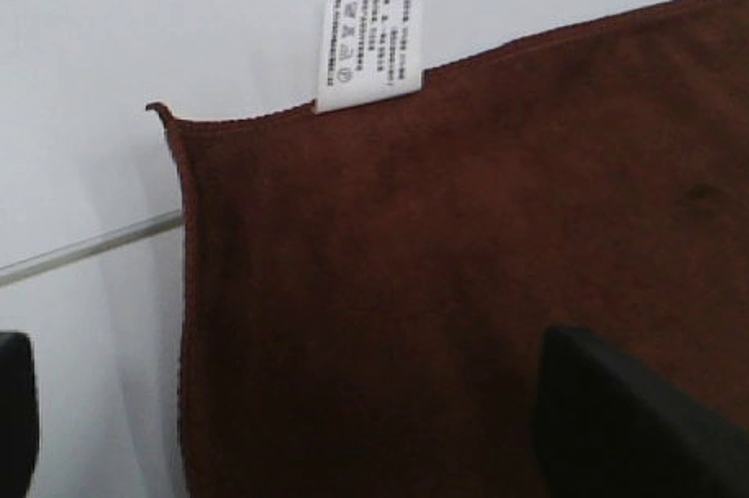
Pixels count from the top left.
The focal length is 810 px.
Q: how far sideways is the towel near column 453, row 312 from the tool tip
A: Estimate: 4.0cm right.
Q: Tell me how much farther the gripper must advance to line up with the towel near column 453, row 312.
A: Roughly 6.3cm.
